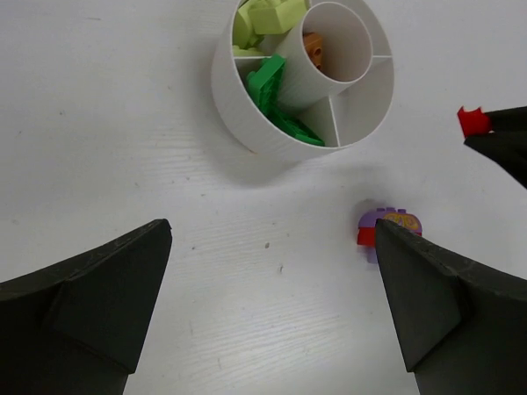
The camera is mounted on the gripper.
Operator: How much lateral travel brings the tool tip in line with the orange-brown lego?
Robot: 3.0 cm right
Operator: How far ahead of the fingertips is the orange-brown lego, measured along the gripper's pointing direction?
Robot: roughly 18.2 cm
